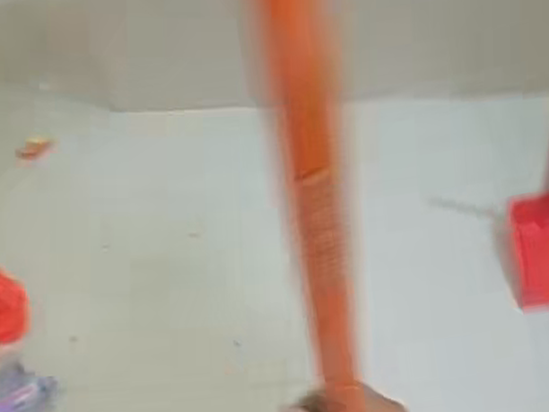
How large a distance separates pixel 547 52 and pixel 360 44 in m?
0.411

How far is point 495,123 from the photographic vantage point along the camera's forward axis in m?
1.629

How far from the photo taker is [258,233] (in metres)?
1.524

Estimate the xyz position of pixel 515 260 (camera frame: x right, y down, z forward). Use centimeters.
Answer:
(57.1, 13.0, 163.1)

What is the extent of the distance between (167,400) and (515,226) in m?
0.864

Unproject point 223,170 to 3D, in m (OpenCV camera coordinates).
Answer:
(-0.109, -0.079, 1.569)

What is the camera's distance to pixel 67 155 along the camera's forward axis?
1.975 m

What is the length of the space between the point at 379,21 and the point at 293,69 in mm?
225

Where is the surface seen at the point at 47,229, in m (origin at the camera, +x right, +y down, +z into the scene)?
(-0.589, 0.060, 1.920)

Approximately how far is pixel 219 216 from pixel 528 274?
0.737 metres

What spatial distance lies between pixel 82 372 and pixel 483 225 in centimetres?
92.9

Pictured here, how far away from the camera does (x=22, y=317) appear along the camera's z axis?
1705 millimetres

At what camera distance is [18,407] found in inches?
59.35

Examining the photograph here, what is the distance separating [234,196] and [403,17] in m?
0.542

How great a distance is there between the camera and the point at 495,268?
59.42 inches

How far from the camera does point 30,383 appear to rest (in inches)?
59.95

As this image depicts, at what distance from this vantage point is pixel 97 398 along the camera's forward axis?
1513 millimetres

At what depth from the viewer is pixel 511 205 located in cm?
161.4
